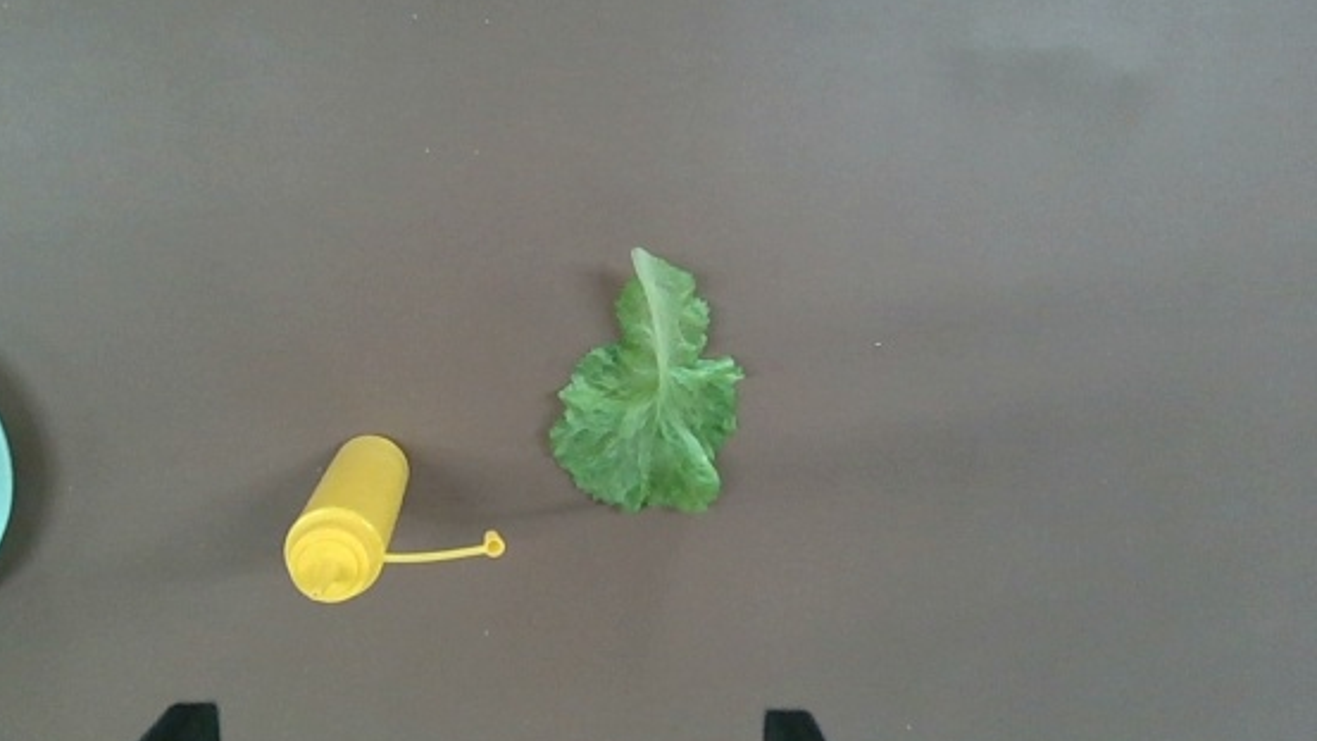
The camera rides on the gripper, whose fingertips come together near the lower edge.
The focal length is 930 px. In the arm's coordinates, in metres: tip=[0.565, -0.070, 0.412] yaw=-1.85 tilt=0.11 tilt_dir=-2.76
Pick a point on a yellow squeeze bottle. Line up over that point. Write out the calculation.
Yellow squeeze bottle: pixel (341, 534)
Spot straight below the gripper: (490, 356)
Offset right in the image ~ -0.071 m
Offset up in the image ~ -0.059 m
Image right, in the arm's axes = (cos(yaw), sin(yaw)) = (cos(-1.85), sin(-1.85)) = (-0.276, -0.961)
Image up, in the arm's axes = (-sin(yaw), cos(yaw)) = (0.961, -0.276)
Move = offset right * image right + offset up * image up = -0.071 * (-0.276, -0.961) + (-0.059) * (0.961, -0.276) = (-0.037, 0.085) m
New position = tip + move = (0.565, -0.070) + (-0.037, 0.085) = (0.528, 0.015) m
Length of the move = sqrt((-0.037)**2 + 0.085**2) = 0.093 m
Already lined up (within 0.02 m)? 0.093 >= 0.02, so no
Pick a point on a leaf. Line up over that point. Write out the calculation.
Leaf: pixel (646, 420)
Spot straight below the gripper: (490, 356)
Offset right in the image ~ 0.096 m
Offset up in the image ~ -0.039 m
Image right, in the arm's axes = (cos(yaw), sin(yaw)) = (cos(-1.85), sin(-1.85)) = (-0.276, -0.961)
Image up, in the arm's axes = (-sin(yaw), cos(yaw)) = (0.961, -0.276)
Move = offset right * image right + offset up * image up = 0.096 * (-0.276, -0.961) + (-0.039) * (0.961, -0.276) = (-0.064, -0.081) m
New position = tip + move = (0.565, -0.070) + (-0.064, -0.081) = (0.501, -0.151) m
Length of the move = sqrt((-0.064)**2 + (-0.081)**2) = 0.103 m
Already lined up (within 0.02 m)? 0.103 >= 0.02, so no
